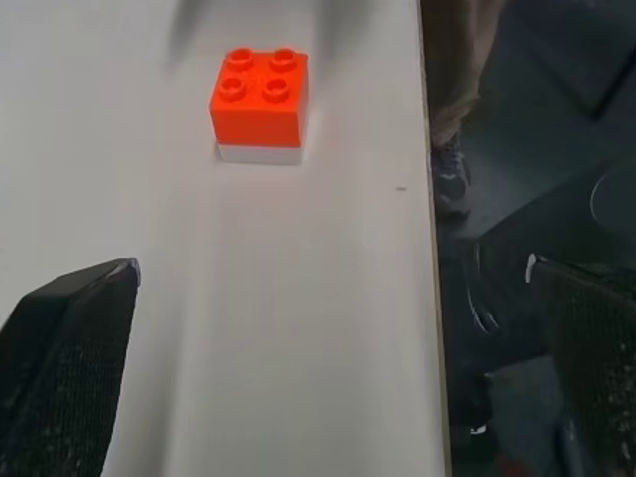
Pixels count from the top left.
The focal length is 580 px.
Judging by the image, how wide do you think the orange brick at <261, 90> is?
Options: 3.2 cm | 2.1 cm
3.2 cm
